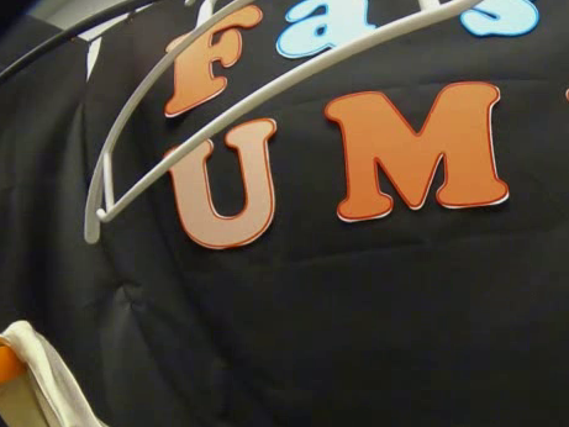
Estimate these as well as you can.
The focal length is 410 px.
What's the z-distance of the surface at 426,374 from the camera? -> Roughly 787 mm
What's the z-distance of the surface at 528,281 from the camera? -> Roughly 705 mm
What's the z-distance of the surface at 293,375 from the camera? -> Roughly 915 mm
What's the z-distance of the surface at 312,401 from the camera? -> Roughly 897 mm
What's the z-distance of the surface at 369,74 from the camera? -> Roughly 869 mm
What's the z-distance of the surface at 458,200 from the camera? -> Roughly 777 mm
